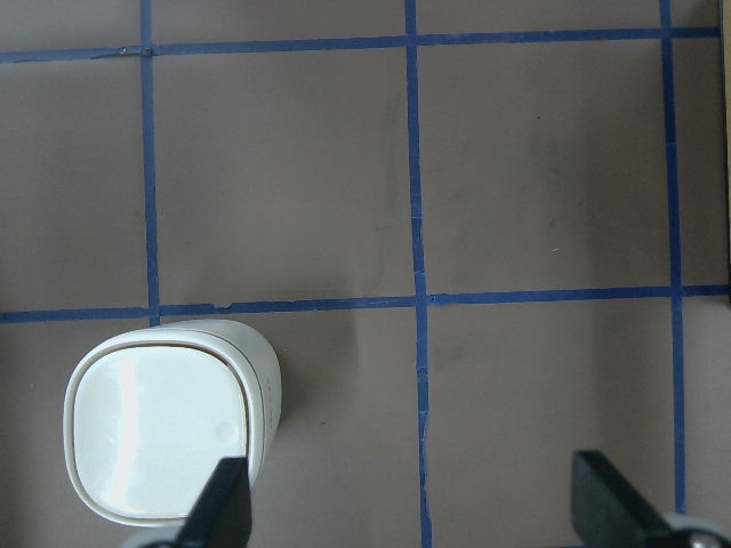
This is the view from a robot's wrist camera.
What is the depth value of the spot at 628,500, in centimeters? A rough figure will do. About 12 centimeters from the camera.
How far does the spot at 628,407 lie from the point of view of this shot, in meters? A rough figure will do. The depth is 0.49 meters.
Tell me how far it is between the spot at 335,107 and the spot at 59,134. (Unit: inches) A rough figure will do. Best guess: 10 inches.
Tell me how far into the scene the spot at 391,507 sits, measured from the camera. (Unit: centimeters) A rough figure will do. Depth: 49 centimeters.
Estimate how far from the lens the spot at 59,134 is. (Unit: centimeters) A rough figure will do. 48 centimeters.
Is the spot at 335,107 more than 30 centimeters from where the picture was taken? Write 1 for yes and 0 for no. 1
